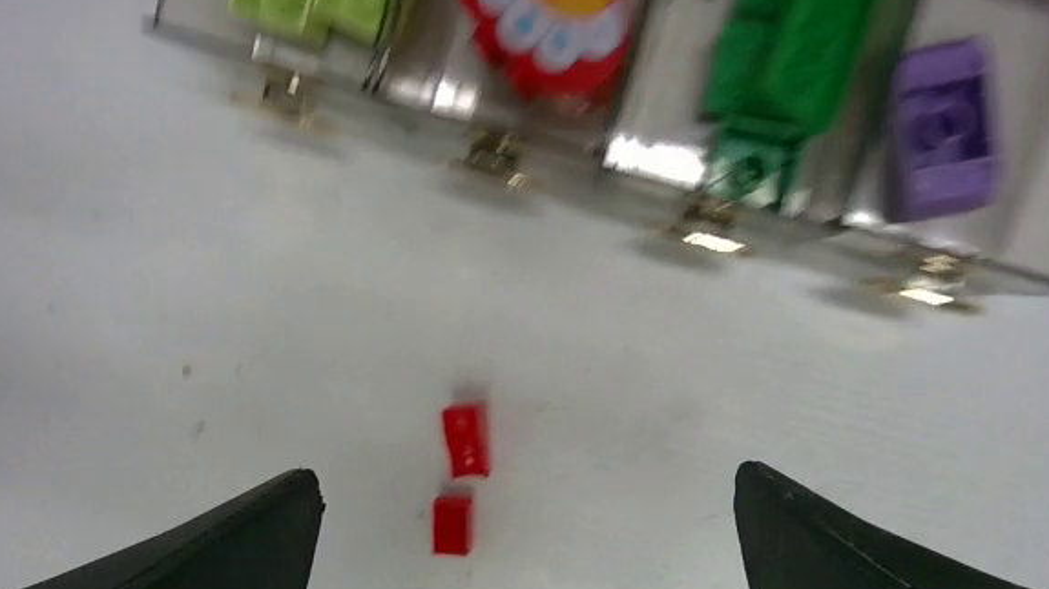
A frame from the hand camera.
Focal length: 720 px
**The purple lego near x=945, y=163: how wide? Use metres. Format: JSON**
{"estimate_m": 0.034}

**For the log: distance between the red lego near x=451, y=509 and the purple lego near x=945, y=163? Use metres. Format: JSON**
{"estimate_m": 0.234}

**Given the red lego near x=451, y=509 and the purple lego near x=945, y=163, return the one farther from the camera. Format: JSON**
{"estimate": "red lego"}

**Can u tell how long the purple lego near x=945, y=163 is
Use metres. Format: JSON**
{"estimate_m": 0.059}

